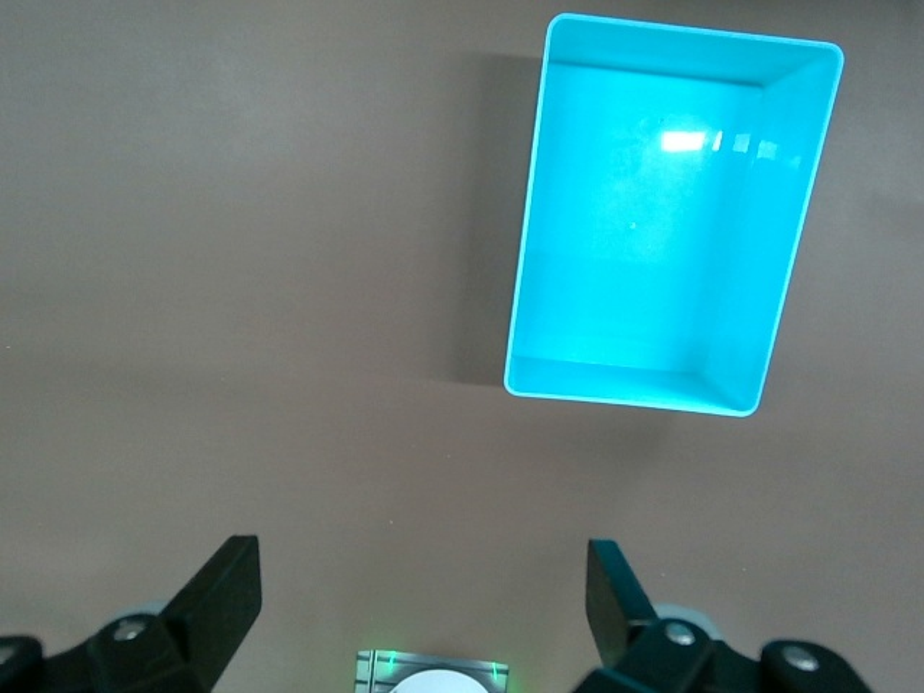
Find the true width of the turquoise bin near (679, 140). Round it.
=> Looks like 10 in.
